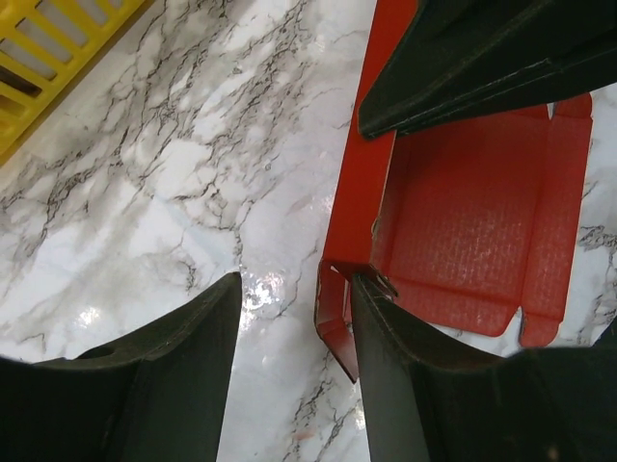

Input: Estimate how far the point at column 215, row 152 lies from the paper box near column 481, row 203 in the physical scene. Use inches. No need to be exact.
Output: ~7 in
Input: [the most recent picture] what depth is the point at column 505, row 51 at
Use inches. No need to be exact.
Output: ~4 in
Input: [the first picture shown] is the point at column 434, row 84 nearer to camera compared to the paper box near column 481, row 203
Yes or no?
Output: Yes
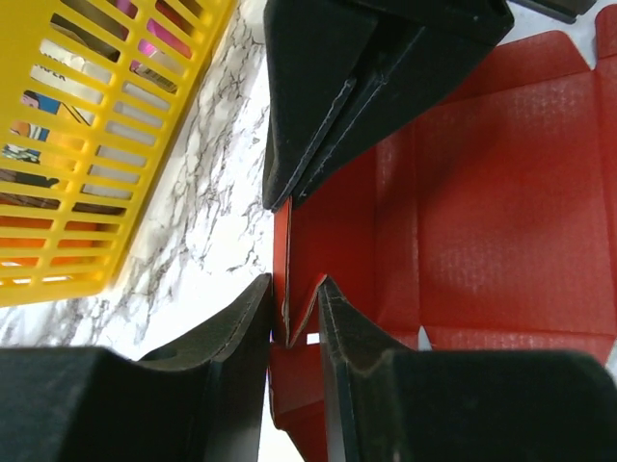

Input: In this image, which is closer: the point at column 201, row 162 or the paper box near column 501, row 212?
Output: The paper box near column 501, row 212
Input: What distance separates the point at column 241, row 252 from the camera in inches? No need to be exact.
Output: ~10 in
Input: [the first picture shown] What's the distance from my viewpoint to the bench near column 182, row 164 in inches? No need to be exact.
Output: ~10 in
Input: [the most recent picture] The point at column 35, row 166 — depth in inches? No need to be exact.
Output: ~9 in
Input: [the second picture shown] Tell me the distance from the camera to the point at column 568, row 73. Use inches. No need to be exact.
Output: ~7 in
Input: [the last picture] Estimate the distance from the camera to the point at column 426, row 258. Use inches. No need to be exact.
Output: ~7 in
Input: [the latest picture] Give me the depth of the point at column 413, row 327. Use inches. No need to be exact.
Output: ~7 in
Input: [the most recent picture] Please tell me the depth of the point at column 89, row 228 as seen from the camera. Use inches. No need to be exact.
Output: ~11 in
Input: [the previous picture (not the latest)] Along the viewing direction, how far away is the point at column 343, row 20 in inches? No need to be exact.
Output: ~10 in
